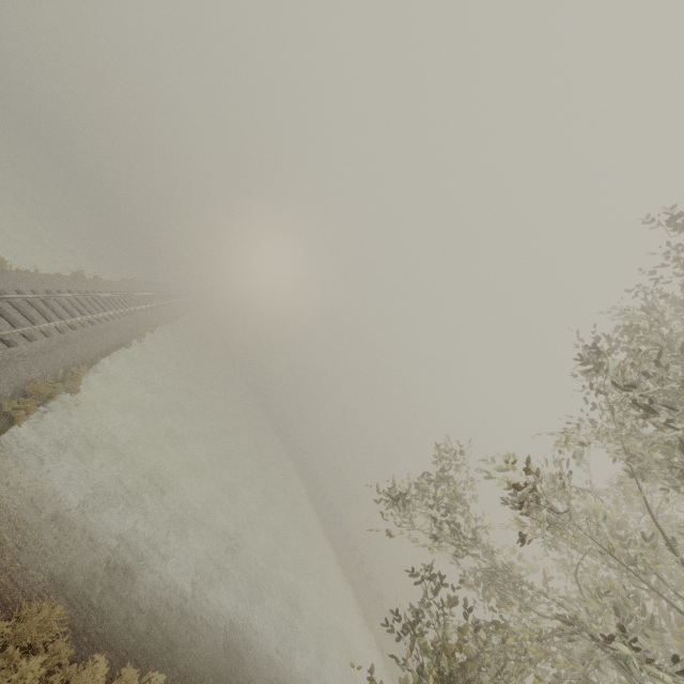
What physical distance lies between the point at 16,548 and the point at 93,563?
2.16m

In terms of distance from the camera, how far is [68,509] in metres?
10.4

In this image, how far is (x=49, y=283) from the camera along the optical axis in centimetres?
1931

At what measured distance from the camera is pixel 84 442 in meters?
13.5

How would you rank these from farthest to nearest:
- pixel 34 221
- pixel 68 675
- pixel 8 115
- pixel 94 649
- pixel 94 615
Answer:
1. pixel 8 115
2. pixel 34 221
3. pixel 94 615
4. pixel 94 649
5. pixel 68 675

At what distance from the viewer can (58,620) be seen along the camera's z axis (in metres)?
7.08

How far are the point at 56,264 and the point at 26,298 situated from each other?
1390 centimetres

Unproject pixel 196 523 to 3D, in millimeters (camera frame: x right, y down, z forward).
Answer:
(-6905, 8574, 16188)

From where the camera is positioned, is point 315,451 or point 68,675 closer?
point 68,675

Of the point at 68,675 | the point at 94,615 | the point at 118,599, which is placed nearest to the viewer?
the point at 68,675

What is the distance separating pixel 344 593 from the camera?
27.7 meters

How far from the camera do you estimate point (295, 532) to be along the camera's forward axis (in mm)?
28203

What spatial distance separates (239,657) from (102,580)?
19.3 ft

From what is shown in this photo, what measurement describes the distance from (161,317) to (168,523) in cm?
3093

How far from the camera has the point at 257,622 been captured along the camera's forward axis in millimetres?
14375

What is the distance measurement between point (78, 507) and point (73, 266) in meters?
26.4

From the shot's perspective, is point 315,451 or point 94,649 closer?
point 94,649

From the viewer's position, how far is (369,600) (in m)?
29.9

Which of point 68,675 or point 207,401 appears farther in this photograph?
point 207,401

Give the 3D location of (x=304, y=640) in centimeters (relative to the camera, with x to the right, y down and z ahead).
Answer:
(-185, 1456, 1667)

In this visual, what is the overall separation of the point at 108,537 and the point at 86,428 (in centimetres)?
541
